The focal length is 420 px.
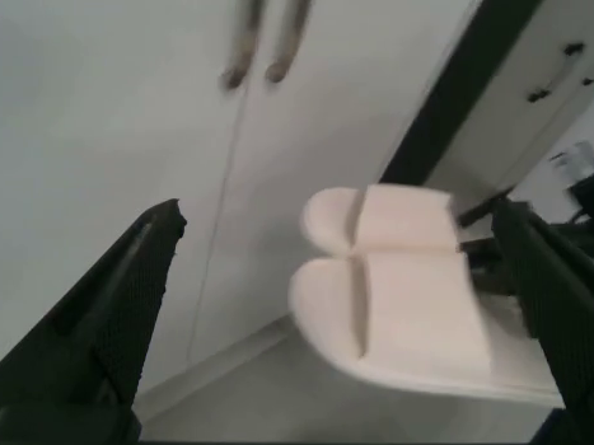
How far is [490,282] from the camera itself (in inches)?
11.75

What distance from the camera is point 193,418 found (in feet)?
2.284

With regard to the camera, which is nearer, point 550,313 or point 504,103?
point 550,313

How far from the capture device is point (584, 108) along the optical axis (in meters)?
1.092

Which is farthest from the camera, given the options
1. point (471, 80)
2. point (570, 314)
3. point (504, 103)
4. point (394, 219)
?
point (504, 103)

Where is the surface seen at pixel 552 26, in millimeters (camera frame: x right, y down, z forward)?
(391, -301, 622)

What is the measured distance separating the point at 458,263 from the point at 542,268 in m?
0.207

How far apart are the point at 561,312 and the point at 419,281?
0.197m

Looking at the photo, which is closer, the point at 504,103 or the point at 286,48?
the point at 286,48

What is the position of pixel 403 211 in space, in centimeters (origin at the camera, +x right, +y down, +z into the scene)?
(8.8, -0.9, 34.2)

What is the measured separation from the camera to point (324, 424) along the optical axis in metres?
0.764

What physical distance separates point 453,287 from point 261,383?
579 mm

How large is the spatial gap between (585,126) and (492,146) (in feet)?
1.495

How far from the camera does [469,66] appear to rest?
55.1 centimetres

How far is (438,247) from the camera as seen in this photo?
316 millimetres

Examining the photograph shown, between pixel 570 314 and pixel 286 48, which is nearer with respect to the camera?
pixel 570 314

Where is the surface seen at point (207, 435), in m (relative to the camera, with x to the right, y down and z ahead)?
(-0.152, 0.360, 0.690)

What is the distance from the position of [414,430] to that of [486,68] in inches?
26.73

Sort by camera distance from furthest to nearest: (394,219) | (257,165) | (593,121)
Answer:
(593,121) > (257,165) > (394,219)

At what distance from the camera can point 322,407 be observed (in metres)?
0.783

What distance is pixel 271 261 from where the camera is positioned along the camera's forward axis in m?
0.588

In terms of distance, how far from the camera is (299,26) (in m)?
0.323

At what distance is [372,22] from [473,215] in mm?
1010
